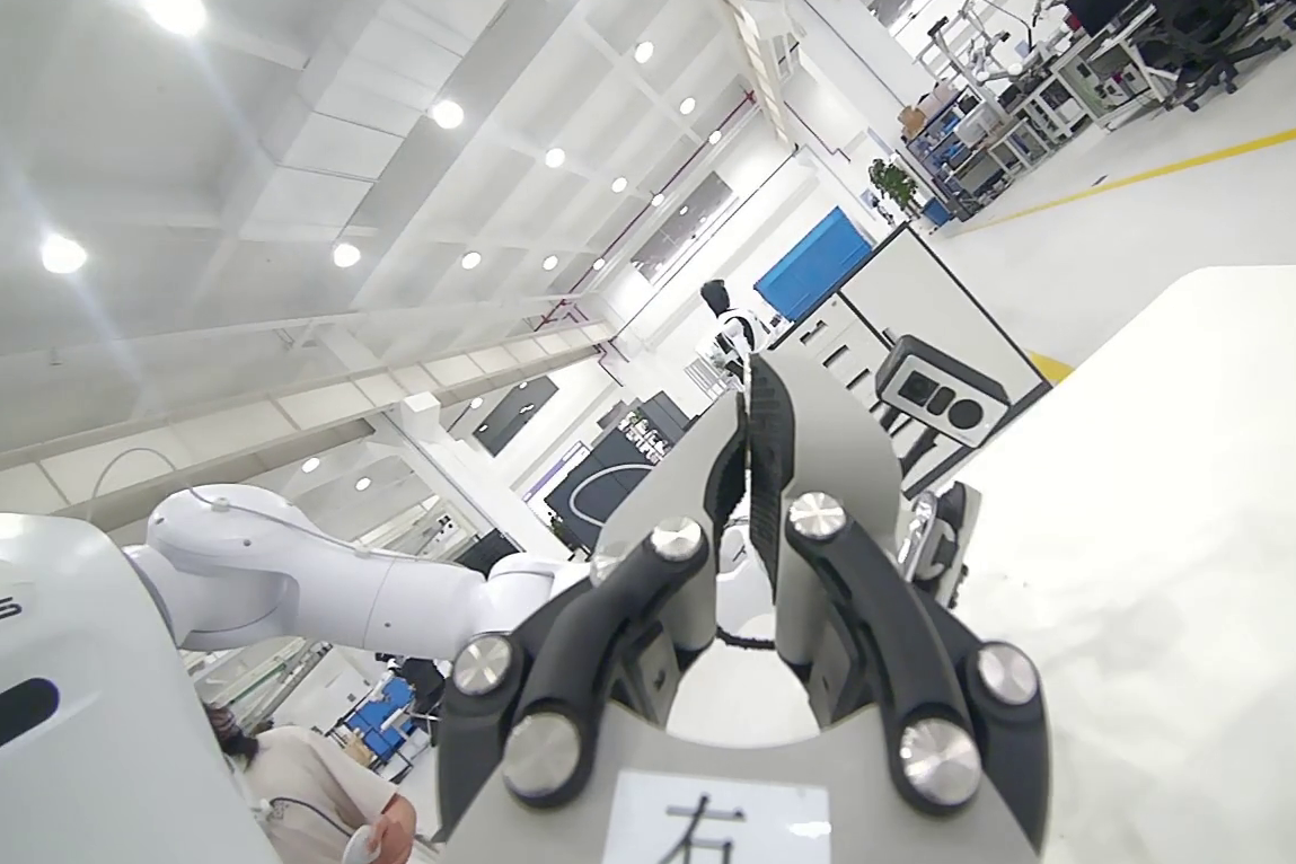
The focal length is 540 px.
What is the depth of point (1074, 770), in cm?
27.3
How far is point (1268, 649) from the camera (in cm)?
24.0
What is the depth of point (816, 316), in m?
1.924
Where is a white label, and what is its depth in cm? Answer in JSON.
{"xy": [688, 845], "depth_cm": 5.2}
